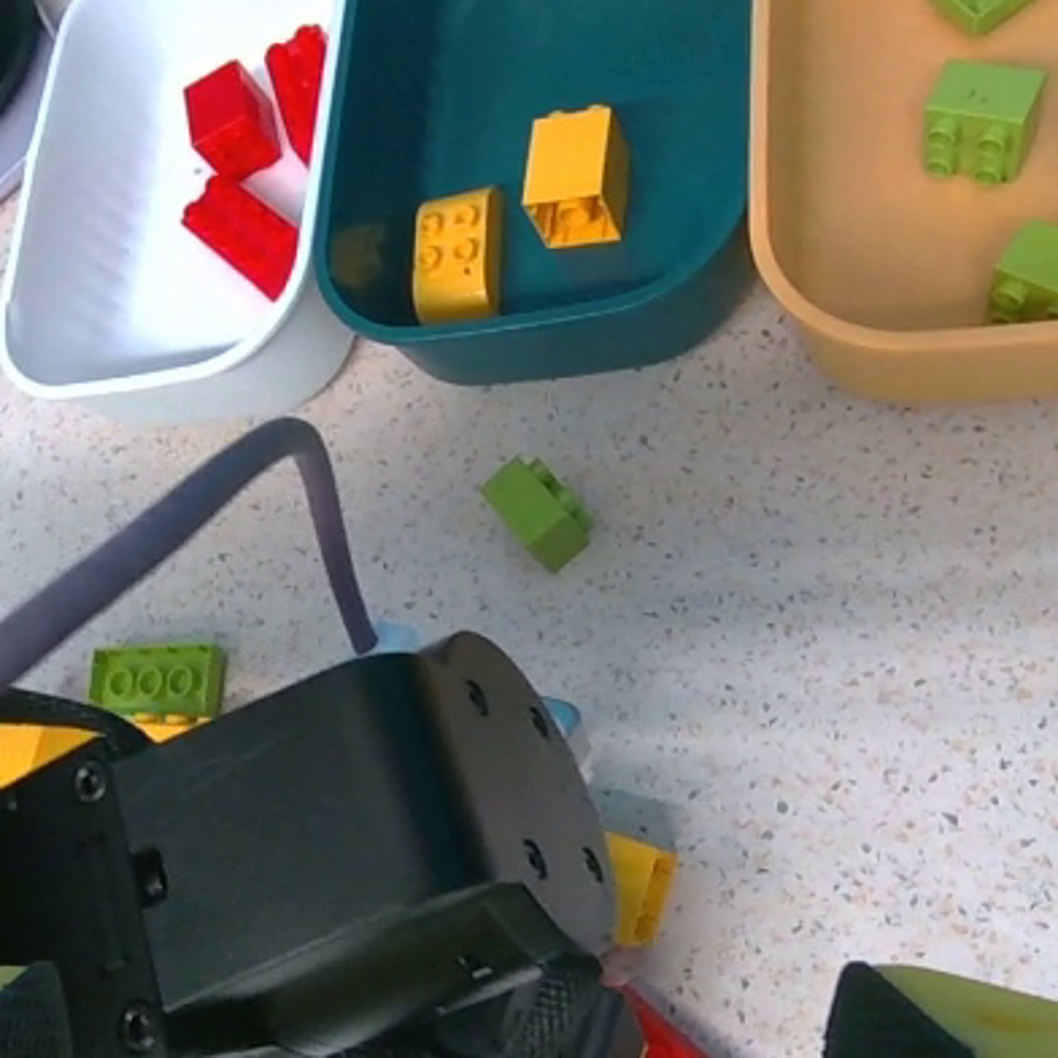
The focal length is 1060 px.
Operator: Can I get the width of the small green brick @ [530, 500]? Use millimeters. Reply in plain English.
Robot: 25 mm or so.
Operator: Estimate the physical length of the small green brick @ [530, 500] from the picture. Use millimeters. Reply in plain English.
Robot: 42 mm.
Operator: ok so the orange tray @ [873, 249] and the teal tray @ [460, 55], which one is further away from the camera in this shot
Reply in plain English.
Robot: Probably the teal tray.
